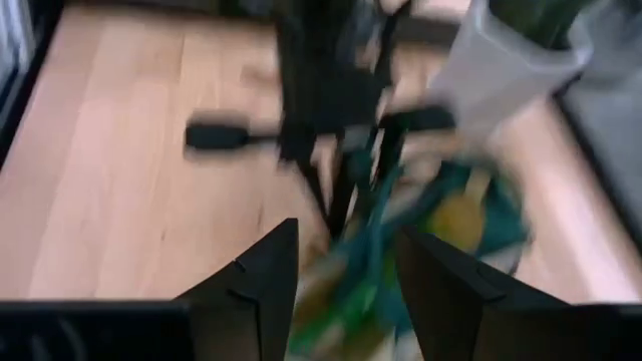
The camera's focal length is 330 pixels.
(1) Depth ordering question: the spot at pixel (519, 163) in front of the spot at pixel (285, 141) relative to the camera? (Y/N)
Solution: N
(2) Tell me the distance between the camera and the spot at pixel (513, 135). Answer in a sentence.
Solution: In camera coordinates, the spot at pixel (513, 135) has a depth of 47.5cm.
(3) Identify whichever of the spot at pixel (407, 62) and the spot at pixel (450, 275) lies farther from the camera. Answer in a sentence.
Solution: In terms of distance to the camera, between the spot at pixel (407, 62) and the spot at pixel (450, 275) the larger belongs to the spot at pixel (407, 62).
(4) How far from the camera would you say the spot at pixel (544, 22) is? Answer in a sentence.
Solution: From the viewpoint of this photo, the spot at pixel (544, 22) is 33.0cm away.
